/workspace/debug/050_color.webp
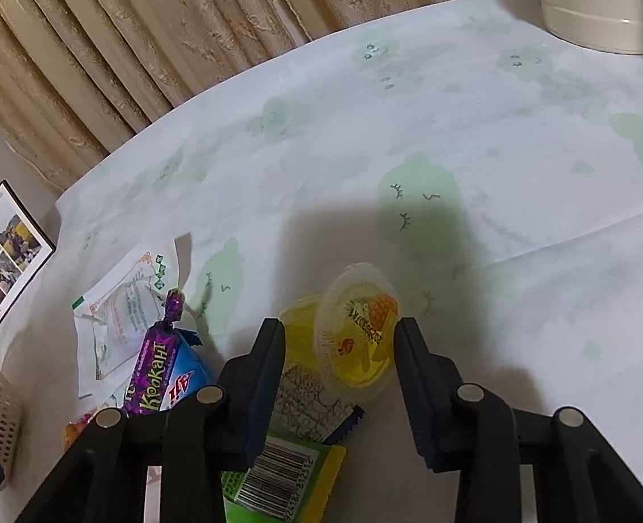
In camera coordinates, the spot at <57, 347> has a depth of 25.4cm.
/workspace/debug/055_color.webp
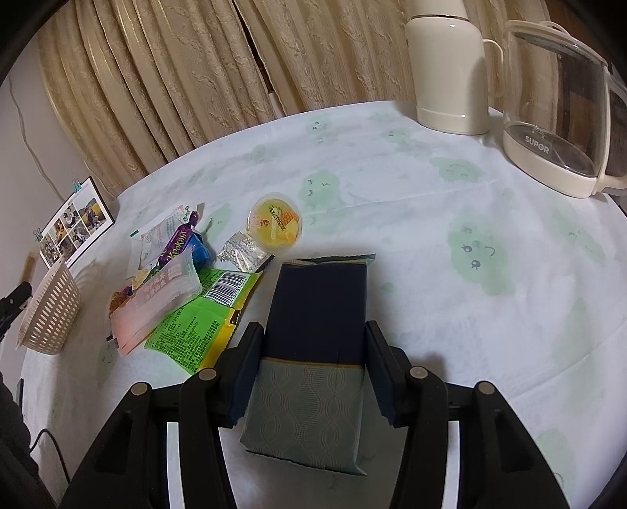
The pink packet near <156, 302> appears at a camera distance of 15.2cm.
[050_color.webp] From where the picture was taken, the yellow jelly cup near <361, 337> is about 11.7cm away.
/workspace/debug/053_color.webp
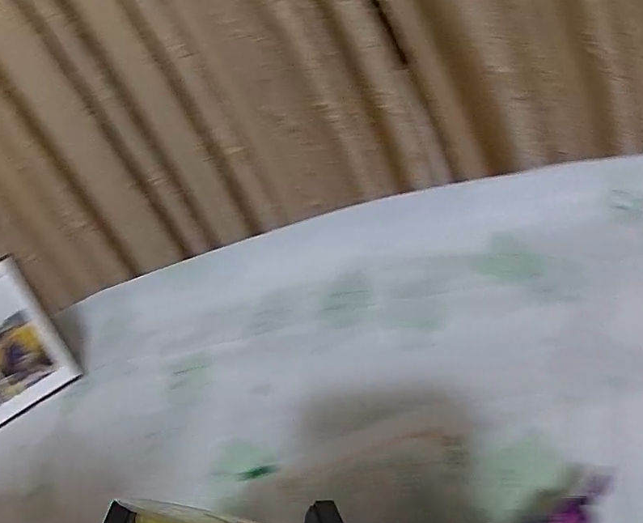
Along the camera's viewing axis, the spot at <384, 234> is 40.3cm out.
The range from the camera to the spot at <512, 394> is 24.1cm.
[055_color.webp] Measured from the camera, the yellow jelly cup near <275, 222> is 18.1cm away.
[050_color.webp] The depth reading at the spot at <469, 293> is 12.8cm.
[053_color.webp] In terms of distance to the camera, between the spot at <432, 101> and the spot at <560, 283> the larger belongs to the spot at <432, 101>.
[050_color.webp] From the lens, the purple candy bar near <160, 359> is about 14.1cm away.
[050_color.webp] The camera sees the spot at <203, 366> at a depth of 14.8cm.
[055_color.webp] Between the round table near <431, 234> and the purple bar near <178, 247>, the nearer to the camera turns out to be the round table.
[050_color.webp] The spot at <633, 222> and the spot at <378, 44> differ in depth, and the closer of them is the spot at <633, 222>.
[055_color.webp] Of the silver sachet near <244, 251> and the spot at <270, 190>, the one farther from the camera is the spot at <270, 190>.
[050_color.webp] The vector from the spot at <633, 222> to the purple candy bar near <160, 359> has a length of 21.8cm.
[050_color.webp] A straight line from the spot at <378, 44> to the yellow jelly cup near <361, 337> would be 29.6cm long.
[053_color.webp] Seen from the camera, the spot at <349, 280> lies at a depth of 38.6cm.
